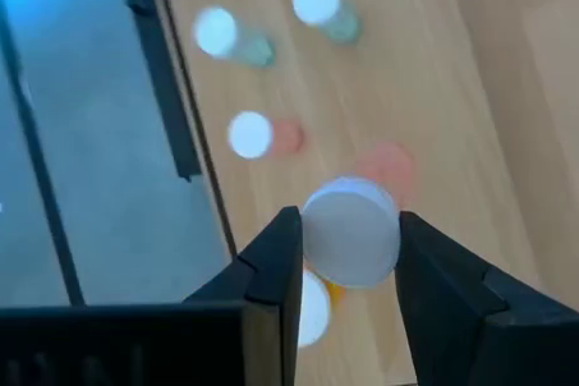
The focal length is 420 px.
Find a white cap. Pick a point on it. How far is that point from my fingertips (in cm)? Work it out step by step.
Where the fingertips would meet: pixel (356, 232), depth ≈ 11.0 cm
White cap: pixel (251, 136), depth ≈ 23.6 cm
Ahead = object depth - fingertip depth = 23.6 - 11.0 = 12.6 cm
Right of the fingertips ≈ -4.8 cm
Down from the fingertips ≈ -3.3 cm
Total distance = sqrt(ahead^2 + right^2 + down^2) = sqrt(12.6^2 + (-4.8)^2 + (-3.3)^2) = 13.9 cm
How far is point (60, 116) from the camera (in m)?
1.481
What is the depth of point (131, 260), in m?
1.423
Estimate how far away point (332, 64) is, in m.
0.283
